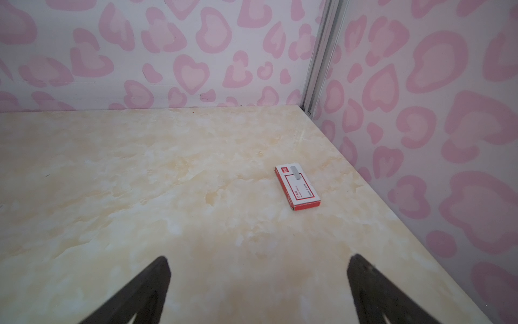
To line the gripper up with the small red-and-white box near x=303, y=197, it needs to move 0.06 metres right.
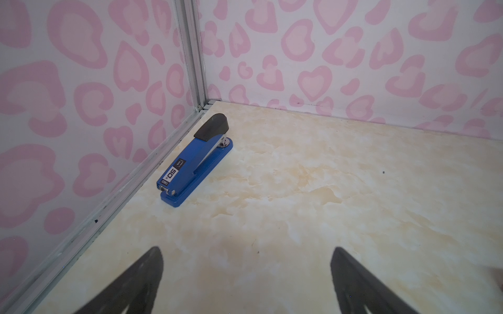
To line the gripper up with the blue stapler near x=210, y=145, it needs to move 0.06 metres left.
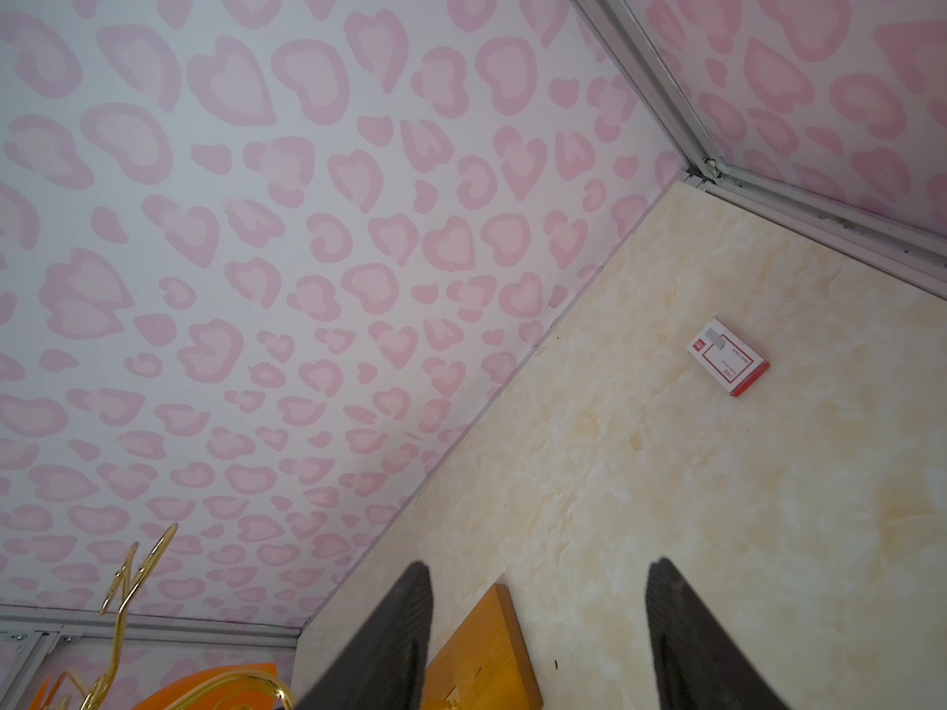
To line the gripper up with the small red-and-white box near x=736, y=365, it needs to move 0.18 metres right.
